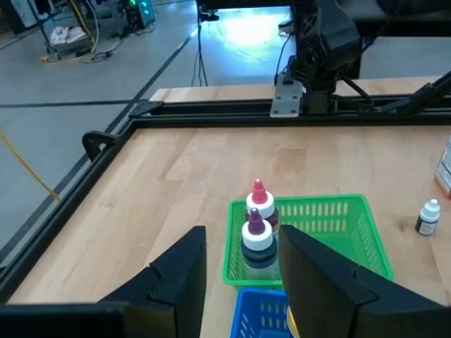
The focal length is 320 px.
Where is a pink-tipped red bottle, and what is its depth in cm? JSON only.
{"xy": [260, 200], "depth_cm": 29.9}
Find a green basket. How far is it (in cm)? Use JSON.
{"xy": [332, 217], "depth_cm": 36.8}
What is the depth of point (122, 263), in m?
0.406
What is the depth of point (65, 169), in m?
2.137
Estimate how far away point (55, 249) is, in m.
0.444
